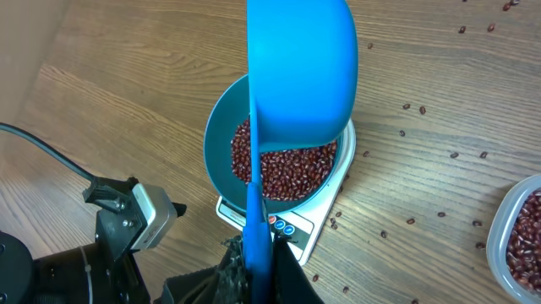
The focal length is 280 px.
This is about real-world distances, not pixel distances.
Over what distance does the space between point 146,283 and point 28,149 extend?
532mm

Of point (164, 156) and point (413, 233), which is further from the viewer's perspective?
point (164, 156)

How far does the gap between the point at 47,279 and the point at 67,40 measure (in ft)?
2.46

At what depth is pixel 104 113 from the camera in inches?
23.44

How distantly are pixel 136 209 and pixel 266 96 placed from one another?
0.17 meters

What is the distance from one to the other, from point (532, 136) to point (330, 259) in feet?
0.84

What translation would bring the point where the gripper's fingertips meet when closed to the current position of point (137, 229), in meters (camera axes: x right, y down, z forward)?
(-0.101, 0.026, 0.116)

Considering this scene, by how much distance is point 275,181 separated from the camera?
33.7cm

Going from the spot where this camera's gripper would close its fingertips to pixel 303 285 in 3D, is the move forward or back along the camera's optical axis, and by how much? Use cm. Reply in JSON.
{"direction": "back", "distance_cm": 3.3}

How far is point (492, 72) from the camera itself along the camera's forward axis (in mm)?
310

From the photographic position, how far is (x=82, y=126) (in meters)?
0.62

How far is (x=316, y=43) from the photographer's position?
3.74 inches

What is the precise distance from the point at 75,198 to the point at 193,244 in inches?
13.07

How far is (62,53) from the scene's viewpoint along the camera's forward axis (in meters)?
0.72

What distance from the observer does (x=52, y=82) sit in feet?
2.34

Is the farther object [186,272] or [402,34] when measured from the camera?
[186,272]

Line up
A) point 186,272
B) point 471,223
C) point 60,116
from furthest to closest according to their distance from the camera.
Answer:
point 60,116, point 186,272, point 471,223

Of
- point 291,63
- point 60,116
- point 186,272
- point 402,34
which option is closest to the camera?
point 291,63

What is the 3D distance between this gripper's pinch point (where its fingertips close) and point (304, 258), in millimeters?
271

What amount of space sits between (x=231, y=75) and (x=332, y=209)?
0.28 meters

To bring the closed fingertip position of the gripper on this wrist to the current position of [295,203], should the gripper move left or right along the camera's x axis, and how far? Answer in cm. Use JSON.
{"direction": "right", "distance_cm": 3.0}

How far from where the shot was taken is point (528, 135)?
28.6cm

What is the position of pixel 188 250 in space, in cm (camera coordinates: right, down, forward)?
(-12.6, 15.9, 43.5)

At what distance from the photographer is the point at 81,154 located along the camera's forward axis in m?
0.60

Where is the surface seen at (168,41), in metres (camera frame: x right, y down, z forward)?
(-0.201, -0.220, 0.551)

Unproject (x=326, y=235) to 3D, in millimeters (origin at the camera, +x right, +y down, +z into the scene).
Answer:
(75, 109, 352)

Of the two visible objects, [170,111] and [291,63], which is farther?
[170,111]
